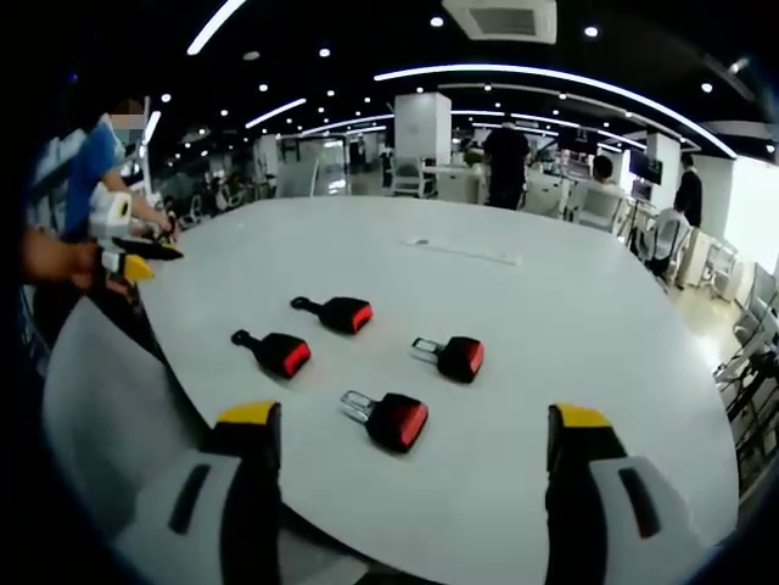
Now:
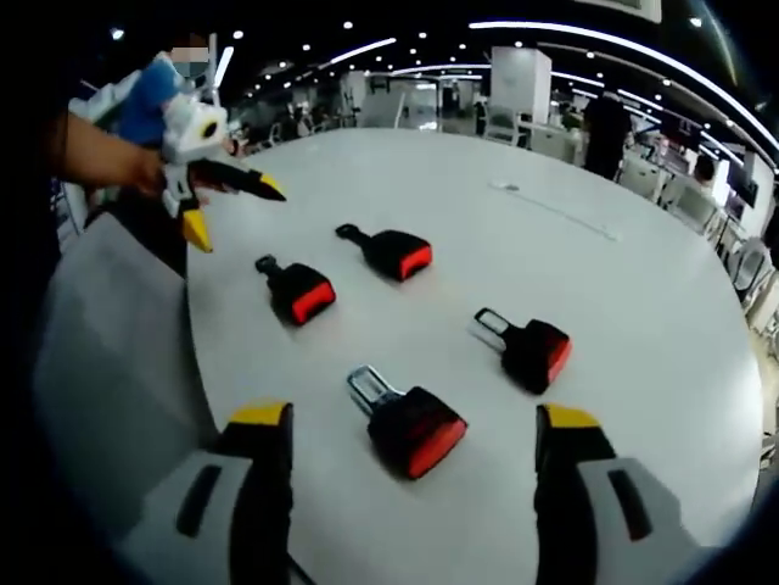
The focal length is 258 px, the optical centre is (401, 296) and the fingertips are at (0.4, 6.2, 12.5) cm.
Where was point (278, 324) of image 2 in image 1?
[271, 381]
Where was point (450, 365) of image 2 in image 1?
[404, 378]
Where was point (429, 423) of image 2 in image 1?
[403, 408]
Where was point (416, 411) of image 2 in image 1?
[393, 404]
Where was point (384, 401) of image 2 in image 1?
[370, 407]
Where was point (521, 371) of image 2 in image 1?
[453, 371]
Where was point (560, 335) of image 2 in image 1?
[473, 342]
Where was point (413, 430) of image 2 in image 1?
[395, 415]
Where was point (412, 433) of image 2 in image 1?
[395, 417]
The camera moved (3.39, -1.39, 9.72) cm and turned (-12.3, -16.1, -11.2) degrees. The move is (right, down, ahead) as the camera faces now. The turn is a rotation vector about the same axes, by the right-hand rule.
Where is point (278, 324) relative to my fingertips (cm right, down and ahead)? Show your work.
Match in image 1: (271, 381)
Lens distortion: too large to triangulate
Depth by eye ~ 23.6 cm
Right of the camera ~ -12.3 cm
Down from the camera ~ 2.8 cm
Offset = (right, down, depth) - fingertips = (-12.3, 2.8, 23.6) - (0.4, 6.2, 12.5) = (-12.7, -3.4, 11.1) cm
Between the fingers? no
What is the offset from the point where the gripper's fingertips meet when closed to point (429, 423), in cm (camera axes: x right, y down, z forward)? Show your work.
Match in image 1: (403, 408)
Lens distortion: small
Without the rotation = (403, 408) rotated by (12.3, 16.1, 11.2) degrees = (459, 355)
Parallax in y = 355 - 423 = -68 px
Pixels from centre = 355 - 296 = 59 px
Depth = (focal length * move down - pixels from centre * move ahead) / parallax = (258 * (-1.39) - 59 * 9.72) / (-68) = (-358.62 - 573.48) / (-68) = -932.1 / (-68) = 13.7 cm
Right of the camera ~ 1.6 cm
Down from the camera ~ 7.4 cm
Offset = (right, down, depth) - fingertips = (1.6, 7.4, 13.7) - (0.4, 6.2, 12.5) = (1.2, 1.2, 1.2) cm
Between the fingers? maybe
